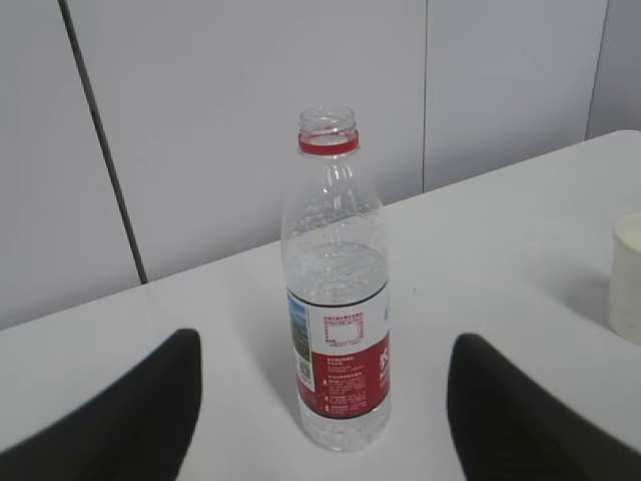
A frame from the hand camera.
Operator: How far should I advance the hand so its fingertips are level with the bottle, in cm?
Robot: 13
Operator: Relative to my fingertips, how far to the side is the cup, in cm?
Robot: 22 right
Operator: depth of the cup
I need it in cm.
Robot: 36
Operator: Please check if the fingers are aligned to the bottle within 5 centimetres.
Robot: yes
